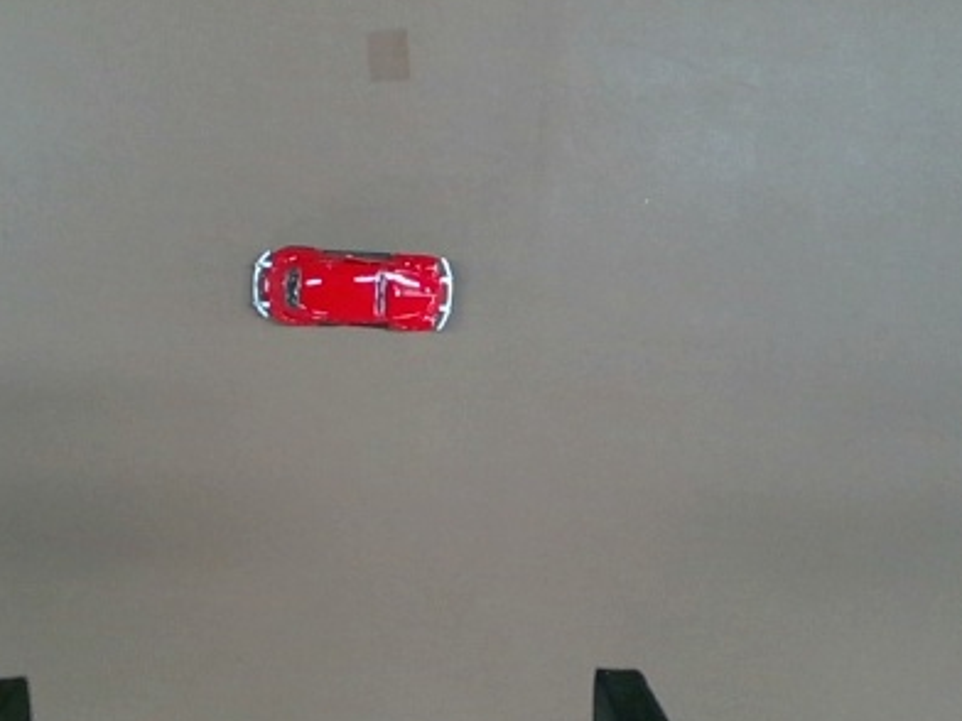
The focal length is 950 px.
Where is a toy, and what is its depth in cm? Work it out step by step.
Location: (352, 290)
Opposite edges: (251, 283), (452, 294)
Size in pixels = sqrt((452 - 251)**2 + (294 - 283)**2) = 201 px
Physical size ~ 12.1 cm
Distance = focal length * physical size / size in pixels = 950 * 12.1 / 201 = 57.2 cm
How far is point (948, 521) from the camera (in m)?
0.604
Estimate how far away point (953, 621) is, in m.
0.612
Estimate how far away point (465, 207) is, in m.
0.576
